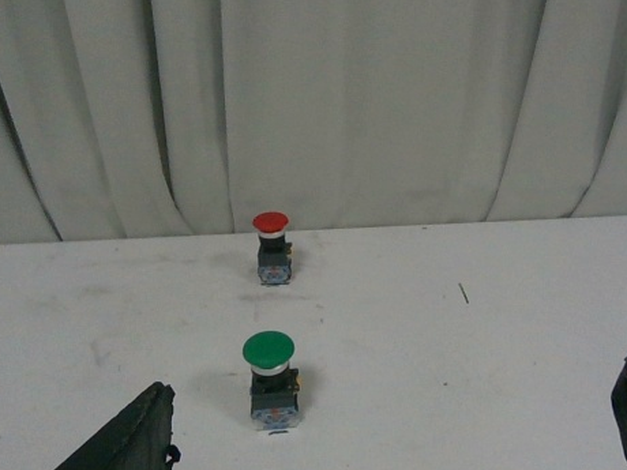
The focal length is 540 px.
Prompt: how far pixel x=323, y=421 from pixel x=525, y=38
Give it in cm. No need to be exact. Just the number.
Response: 45

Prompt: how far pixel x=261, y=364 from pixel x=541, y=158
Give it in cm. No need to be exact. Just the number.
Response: 45

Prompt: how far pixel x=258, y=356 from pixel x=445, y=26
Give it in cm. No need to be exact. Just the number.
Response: 39

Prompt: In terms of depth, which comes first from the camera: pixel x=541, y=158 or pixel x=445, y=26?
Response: pixel x=445, y=26

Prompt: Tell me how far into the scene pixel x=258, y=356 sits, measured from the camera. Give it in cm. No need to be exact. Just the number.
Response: 40

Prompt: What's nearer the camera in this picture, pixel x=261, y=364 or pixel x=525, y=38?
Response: pixel x=261, y=364

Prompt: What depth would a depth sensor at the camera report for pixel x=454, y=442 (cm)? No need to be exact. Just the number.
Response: 40

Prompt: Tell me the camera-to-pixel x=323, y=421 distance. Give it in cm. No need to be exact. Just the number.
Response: 43

